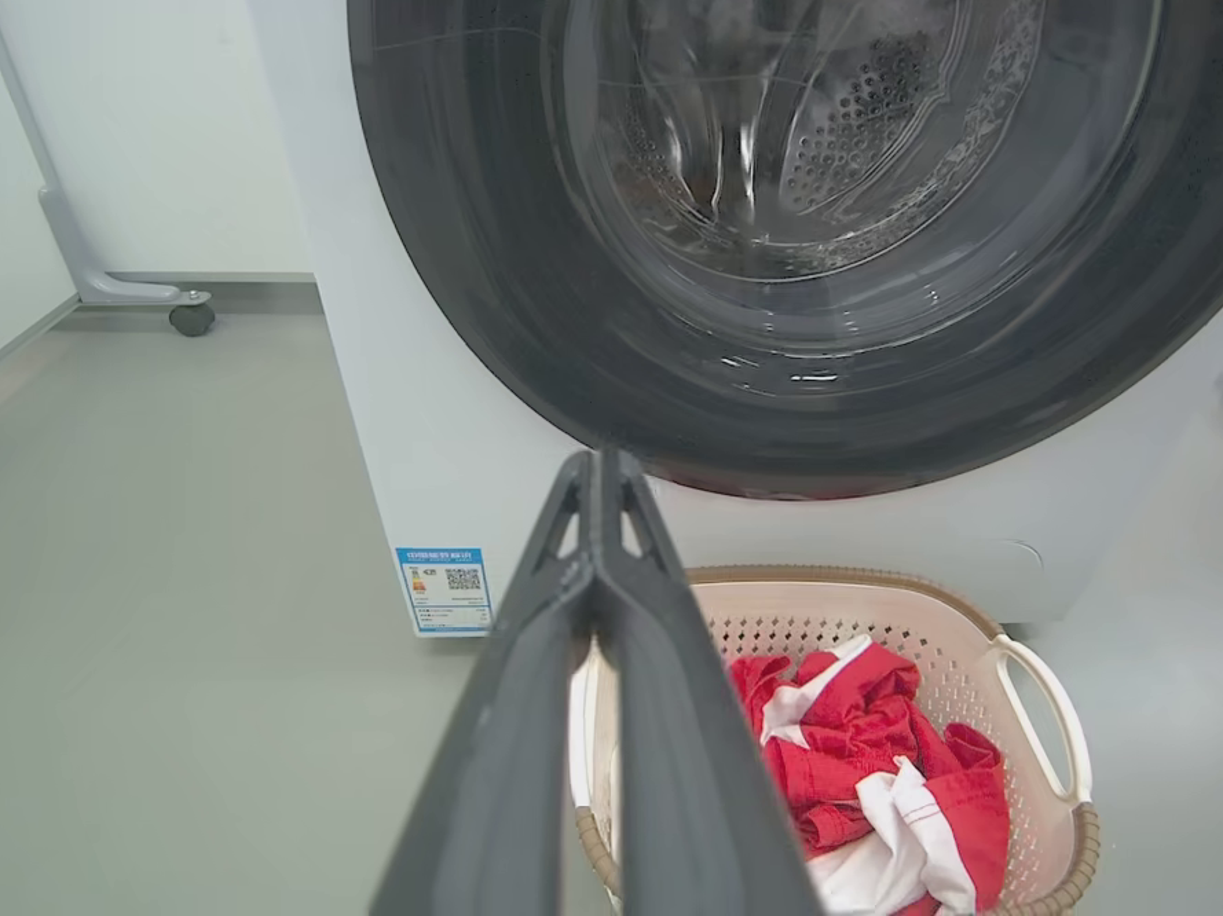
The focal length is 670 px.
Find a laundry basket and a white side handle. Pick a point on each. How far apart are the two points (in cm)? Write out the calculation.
Laundry basket: pixel (782, 608), depth ≈ 52.1 cm
White side handle: pixel (1075, 794), depth ≈ 38.0 cm
Offset across the image ≈ 15.6 cm
Depth offset = 52.1 − 38.0 = 14.1 cm
Total distance = √(offset across the image² + depth offset²) = √(15.6² + 14.1²) = 21.0 cm
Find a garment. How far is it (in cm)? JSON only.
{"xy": [892, 787], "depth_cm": 44.3}
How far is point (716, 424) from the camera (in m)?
0.431
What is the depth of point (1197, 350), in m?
0.431
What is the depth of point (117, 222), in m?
1.153
